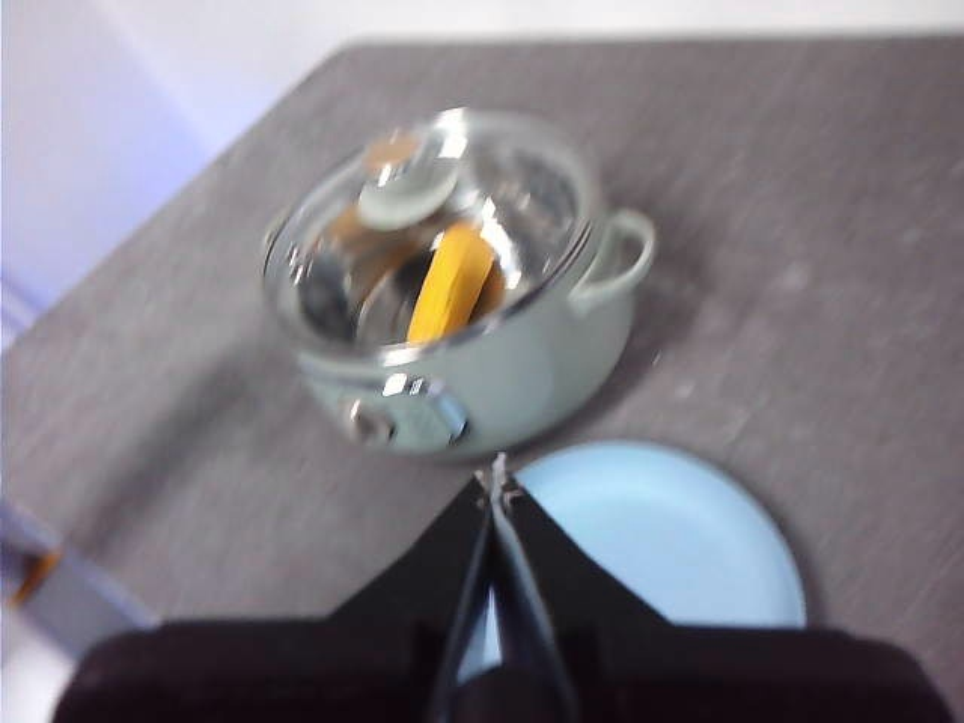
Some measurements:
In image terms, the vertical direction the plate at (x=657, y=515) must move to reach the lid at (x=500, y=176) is up.
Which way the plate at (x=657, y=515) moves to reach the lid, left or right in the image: left.
